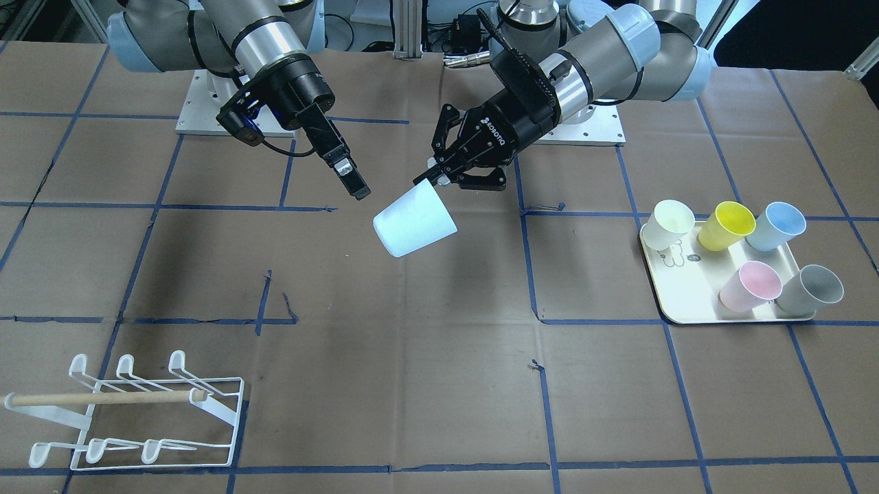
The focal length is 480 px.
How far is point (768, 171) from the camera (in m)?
1.076
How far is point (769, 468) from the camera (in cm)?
76.1
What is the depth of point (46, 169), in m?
0.982
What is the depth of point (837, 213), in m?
1.028
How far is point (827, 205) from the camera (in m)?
1.035
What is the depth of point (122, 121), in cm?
105.0
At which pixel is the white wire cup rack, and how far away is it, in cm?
(183, 420), 75.0 cm
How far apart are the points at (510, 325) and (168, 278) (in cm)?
62.6
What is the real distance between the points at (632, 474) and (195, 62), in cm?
88.0
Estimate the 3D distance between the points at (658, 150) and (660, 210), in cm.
22.7
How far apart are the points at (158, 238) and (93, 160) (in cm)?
25.9
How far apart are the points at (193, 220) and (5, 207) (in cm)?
36.3
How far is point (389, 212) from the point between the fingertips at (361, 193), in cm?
5.1
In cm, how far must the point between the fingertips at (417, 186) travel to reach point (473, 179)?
7.2
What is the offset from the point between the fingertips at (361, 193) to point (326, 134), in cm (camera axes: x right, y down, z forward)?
-2.5, -5.4, -7.9
